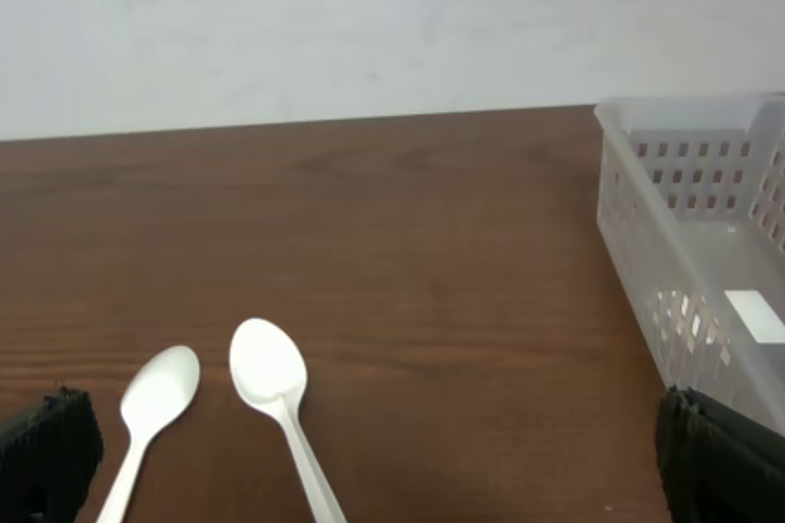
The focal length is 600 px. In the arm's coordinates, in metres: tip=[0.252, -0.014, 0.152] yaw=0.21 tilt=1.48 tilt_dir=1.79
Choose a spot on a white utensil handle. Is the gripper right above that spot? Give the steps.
White utensil handle: at (321, 501)
Where the gripper would land: below the picture
Error right in the picture ~ -0.027 m
Error up in the picture ~ 0.093 m
Picture right, in the arm's axes = (cos(yaw), sin(yaw)) = (cos(0.21), sin(0.21)) = (0.978, 0.208)
Picture up, in the arm's axes = (-sin(yaw), cos(yaw)) = (-0.208, 0.978)
Move = error right * picture right + error up * picture up = -0.027 * (0.978, 0.208) + 0.093 * (-0.208, 0.978) = (-0.046, 0.085) m
New position = tip + move = (0.252, -0.014) + (-0.046, 0.085) = (0.206, 0.071) m
Length of the move = sqrt((-0.046)**2 + 0.085**2) = 0.097 m
Lined up (within 0.02 m)? 0.097 >= 0.02, so no
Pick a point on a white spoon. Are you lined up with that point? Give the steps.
White spoon: at (268, 369)
Where the gripper would land: below the picture
Error right in the picture ~ -0.061 m
Error up in the picture ~ 0.166 m
Picture right, in the arm's axes = (cos(yaw), sin(yaw)) = (cos(0.21), sin(0.21)) = (0.978, 0.208)
Picture up, in the arm's axes = (-sin(yaw), cos(yaw)) = (-0.208, 0.978)
Move = error right * picture right + error up * picture up = -0.061 * (0.978, 0.208) + 0.166 * (-0.208, 0.978) = (-0.094, 0.150) m
New position = tip + move = (0.252, -0.014) + (-0.094, 0.150) = (0.158, 0.136) m
Length of the move = sqrt((-0.094)**2 + 0.150**2) = 0.177 m
Lined up (within 0.02 m)? 0.177 >= 0.02, so no
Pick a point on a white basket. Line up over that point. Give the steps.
White basket: at (752, 203)
Where the gripper would land: below the picture
Error right in the picture ~ 0.263 m
Error up in the picture ~ 0.298 m
Picture right, in the arm's axes = (cos(yaw), sin(yaw)) = (cos(0.21), sin(0.21)) = (0.978, 0.208)
Picture up, in the arm's axes = (-sin(yaw), cos(yaw)) = (-0.208, 0.978)
Move = error right * picture right + error up * picture up = 0.263 * (0.978, 0.208) + 0.298 * (-0.208, 0.978) = (0.195, 0.346) m
New position = tip + move = (0.252, -0.014) + (0.195, 0.346) = (0.447, 0.332) m
Length of the move = sqrt(0.195**2 + 0.346**2) = 0.397 m
Lined up before moving (within 0.02 m)? 0.397 >= 0.02, so no
